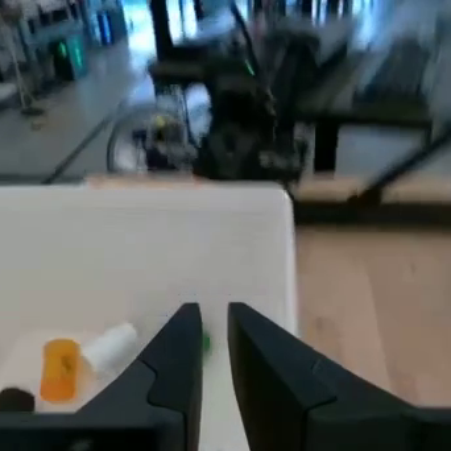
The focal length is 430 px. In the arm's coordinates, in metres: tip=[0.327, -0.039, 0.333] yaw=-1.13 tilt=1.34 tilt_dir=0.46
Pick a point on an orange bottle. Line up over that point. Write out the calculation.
Orange bottle: at (60, 369)
Spot straight below the gripper: below the picture
Offset right in the picture ≈ -0.167 m
Offset up in the picture ≈ 0.265 m
Picture right, in the arm's axes = (cos(yaw), sin(yaw)) = (cos(-1.13), sin(-1.13)) = (0.427, -0.904)
Picture up, in the arm's axes = (-sin(yaw), cos(yaw)) = (0.904, 0.427)
Move = offset right * picture right + offset up * picture up = -0.167 * (0.427, -0.904) + 0.265 * (0.904, 0.427) = (0.168, 0.264) m
Goal = tip + move = (0.327, -0.039) + (0.168, 0.264) = (0.495, 0.225) m
Length of the move = sqrt(0.168^2 + 0.264^2) = 0.313 m
Lined up to begin with (within 0.02 m)? 0.313 >= 0.02, so no
